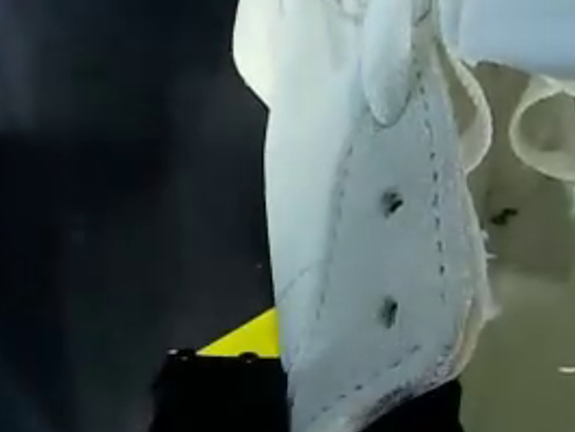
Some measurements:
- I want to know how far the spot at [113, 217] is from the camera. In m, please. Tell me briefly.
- 0.292 meters or so.
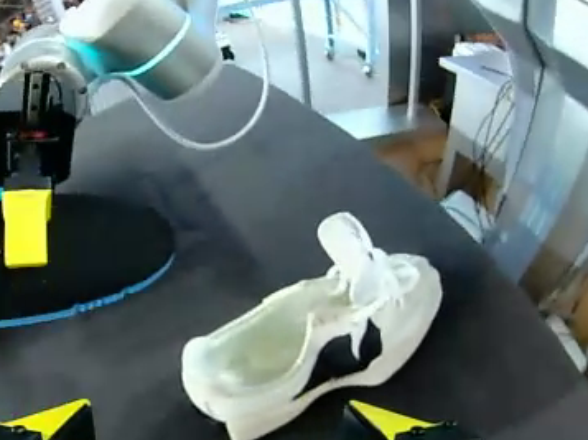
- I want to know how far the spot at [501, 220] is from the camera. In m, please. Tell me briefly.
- 0.766 meters or so.
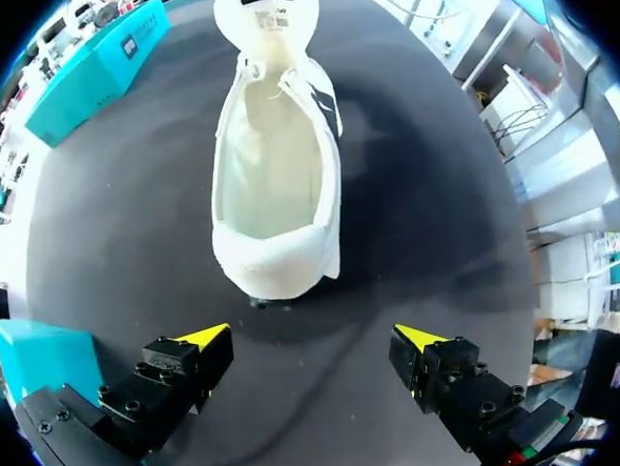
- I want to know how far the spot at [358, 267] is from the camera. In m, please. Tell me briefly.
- 0.201 meters or so.
